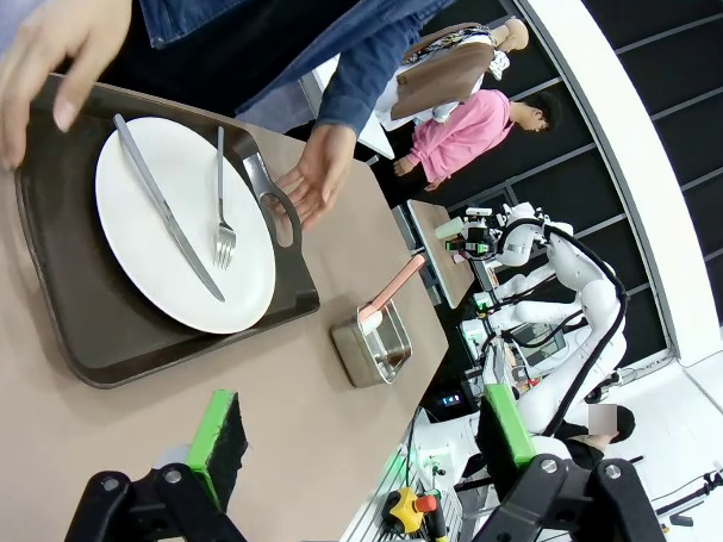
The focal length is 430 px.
**When you look at this photo, can you tell me which of the two, the spot at pixel (241, 331) or the spot at pixel (522, 450), is positioned farther away from the camera that took it?**
spot at pixel (241, 331)

**What's the additional depth of the spot at pixel (654, 87) compared with the spot at pixel (126, 301)? I need it in millimetres.**
2822

**What is the Euclidean distance between the spot at pixel (2, 188) and the spot at pixel (241, 331)? I need it in millimetres.**
275

